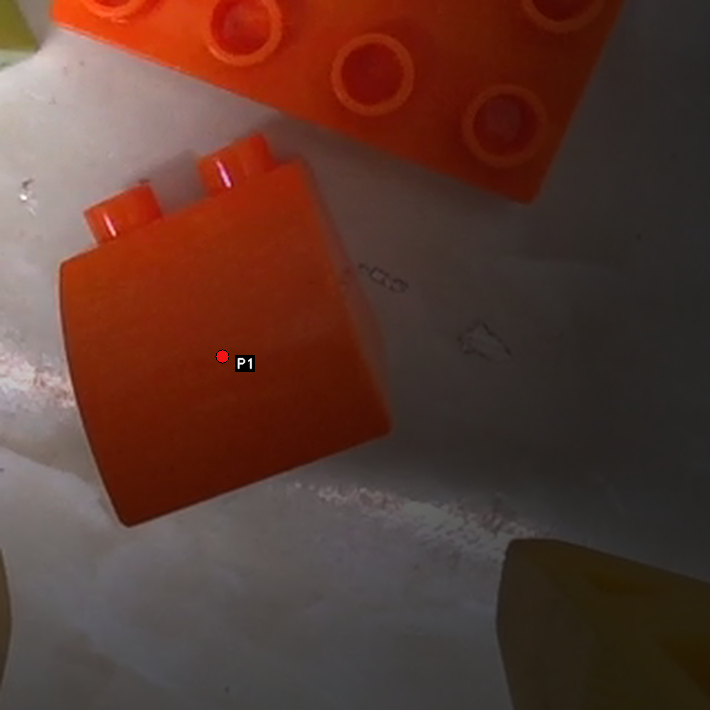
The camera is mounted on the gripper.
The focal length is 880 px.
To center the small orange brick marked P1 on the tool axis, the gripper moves 0.3 centimetres left and 2.1 centimetres up.
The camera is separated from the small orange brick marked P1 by 9.6 centimetres.
